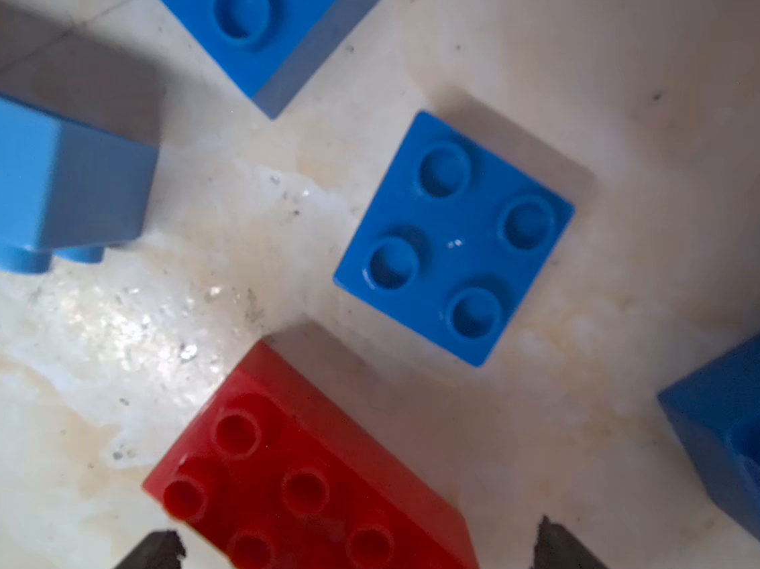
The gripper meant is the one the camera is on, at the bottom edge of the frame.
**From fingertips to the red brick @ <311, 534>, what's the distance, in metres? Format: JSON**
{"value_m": 0.016}

